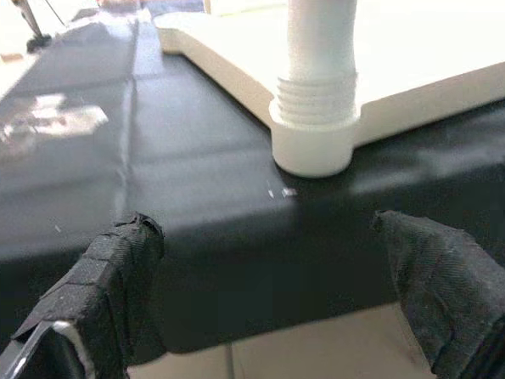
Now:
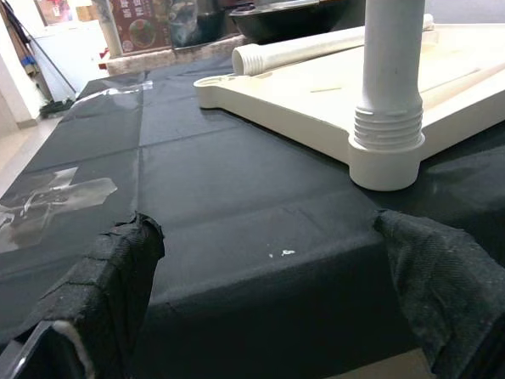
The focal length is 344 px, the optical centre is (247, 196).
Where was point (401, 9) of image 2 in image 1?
out of view
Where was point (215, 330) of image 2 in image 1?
[210, 267]
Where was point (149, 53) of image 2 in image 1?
out of view
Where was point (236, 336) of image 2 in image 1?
[231, 274]
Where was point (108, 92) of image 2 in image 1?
[101, 21]
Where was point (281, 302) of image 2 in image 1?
[282, 242]
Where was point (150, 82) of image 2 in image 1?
[147, 13]
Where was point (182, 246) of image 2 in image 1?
[177, 179]
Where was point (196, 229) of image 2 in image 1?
[193, 164]
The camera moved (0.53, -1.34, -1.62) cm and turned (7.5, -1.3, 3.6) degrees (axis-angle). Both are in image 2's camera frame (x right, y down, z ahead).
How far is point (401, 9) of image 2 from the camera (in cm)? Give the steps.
Match in image 1: out of view, so can't triangulate
Depth by eye ~ 20.3 cm
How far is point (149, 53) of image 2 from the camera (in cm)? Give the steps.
Match in image 1: out of view, so can't triangulate
Depth by eye ~ 119.2 cm
